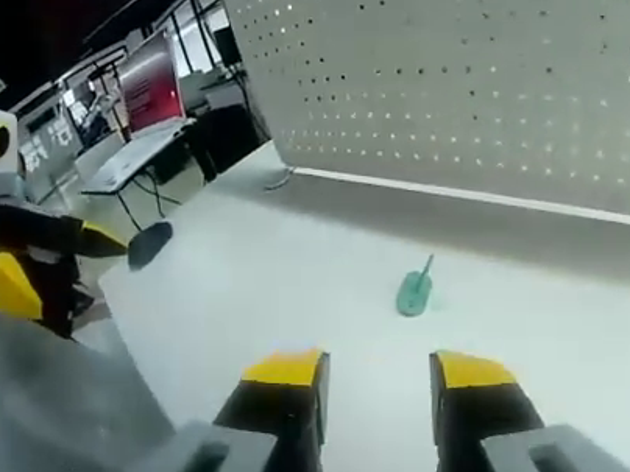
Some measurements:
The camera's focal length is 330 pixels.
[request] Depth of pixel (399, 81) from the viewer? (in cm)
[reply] About 31.0 centimeters from the camera.
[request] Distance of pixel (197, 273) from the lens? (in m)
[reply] Depth: 0.425 meters.
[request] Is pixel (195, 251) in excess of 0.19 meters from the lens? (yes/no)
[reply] yes
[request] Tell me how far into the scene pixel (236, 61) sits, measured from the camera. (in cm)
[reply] Somewhere near 249.0 centimeters.
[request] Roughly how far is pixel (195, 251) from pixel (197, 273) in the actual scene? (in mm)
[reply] It's about 55 millimeters.
